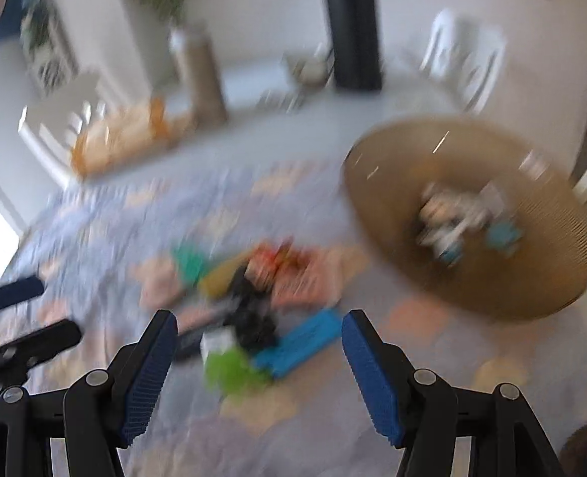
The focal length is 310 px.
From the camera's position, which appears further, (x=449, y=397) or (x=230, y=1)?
(x=230, y=1)

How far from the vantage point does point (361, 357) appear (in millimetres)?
100

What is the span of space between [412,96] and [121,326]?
63.6cm

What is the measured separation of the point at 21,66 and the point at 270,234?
47.18 inches

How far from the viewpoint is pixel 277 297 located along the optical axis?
0.809 feet

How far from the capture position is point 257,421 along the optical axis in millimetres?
194

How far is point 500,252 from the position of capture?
0.268 meters

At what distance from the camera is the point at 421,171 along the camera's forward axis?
34.1 centimetres

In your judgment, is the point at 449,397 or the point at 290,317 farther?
the point at 290,317

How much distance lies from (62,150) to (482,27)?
3.445 ft

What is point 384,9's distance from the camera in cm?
78.3

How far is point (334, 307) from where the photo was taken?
253mm

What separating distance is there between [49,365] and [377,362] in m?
0.315

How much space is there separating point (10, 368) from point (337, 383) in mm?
210

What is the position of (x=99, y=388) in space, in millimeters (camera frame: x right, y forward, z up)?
(-50, 63, -40)

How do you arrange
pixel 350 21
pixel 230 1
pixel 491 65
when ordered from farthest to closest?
pixel 230 1
pixel 491 65
pixel 350 21

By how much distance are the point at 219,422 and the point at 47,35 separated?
3.802ft

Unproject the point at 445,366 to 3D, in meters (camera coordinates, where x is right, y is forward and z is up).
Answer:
(0.119, 0.204, -0.097)

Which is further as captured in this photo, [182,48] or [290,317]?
[182,48]

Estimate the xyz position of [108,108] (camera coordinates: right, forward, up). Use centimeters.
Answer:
(-54.2, 74.7, 39.4)

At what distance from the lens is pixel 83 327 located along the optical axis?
0.254 m

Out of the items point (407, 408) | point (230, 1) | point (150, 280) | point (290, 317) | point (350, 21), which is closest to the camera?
point (407, 408)

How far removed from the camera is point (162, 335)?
0.311 feet
